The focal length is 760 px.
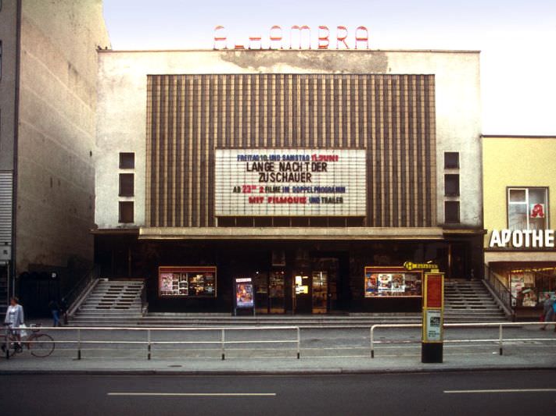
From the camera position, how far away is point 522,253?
139 feet

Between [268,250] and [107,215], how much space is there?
924 cm

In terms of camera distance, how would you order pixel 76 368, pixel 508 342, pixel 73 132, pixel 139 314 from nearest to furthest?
pixel 76 368, pixel 508 342, pixel 139 314, pixel 73 132

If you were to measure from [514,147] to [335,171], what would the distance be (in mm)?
10383

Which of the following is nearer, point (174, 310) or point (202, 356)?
point (202, 356)

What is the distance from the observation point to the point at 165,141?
4235 cm

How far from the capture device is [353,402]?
1477 cm

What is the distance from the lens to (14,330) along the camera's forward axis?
2412 cm

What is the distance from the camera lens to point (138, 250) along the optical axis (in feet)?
140

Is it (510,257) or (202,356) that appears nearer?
(202,356)

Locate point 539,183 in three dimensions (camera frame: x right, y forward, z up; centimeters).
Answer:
(1478, 4265, 137)

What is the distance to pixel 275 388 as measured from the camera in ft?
56.0

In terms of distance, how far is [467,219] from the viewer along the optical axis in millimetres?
42574

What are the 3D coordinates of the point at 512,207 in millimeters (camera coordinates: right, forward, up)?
(13305, 42764, 44)

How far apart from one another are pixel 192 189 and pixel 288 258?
6.56m

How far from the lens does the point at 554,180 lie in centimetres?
4265

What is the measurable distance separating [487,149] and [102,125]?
21.9 meters

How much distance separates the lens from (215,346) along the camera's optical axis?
27.9 metres

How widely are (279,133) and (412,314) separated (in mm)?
12316

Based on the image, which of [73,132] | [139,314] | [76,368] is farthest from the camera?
[73,132]

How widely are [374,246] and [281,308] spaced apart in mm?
6212

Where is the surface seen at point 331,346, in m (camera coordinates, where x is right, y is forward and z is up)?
(1.97, 27.64, -5.06)

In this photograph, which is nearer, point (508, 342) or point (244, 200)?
point (508, 342)
